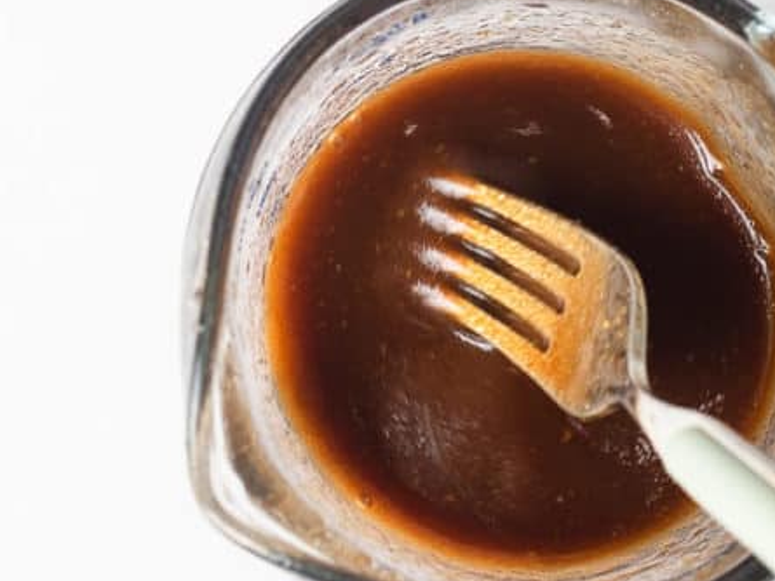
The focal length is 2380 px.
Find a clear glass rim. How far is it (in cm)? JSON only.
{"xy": [216, 249], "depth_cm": 30.6}
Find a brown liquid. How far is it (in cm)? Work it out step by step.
Position in the image: (467, 394)
Endpoints: (373, 512), (652, 87)
Apparent size = sqrt((652 - 373)^2 + (512 - 87)^2) = 508 px
Physical size ≈ 7.4 cm
Distance = focal length * physical size / apparent size = 2380 * 7.4 / 508 = 34.7 cm
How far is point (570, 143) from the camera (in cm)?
35.1
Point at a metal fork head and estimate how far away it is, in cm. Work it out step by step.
Position in the image: (535, 293)
Endpoints: (427, 197), (645, 385)
Apparent size = sqrt((645 - 427)^2 + (385 - 197)^2) = 288 px
Physical size ≈ 4.1 cm
Distance = focal length * physical size / apparent size = 2380 * 4.1 / 288 = 33.9 cm
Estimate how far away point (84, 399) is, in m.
0.380
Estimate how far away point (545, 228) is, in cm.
33.9
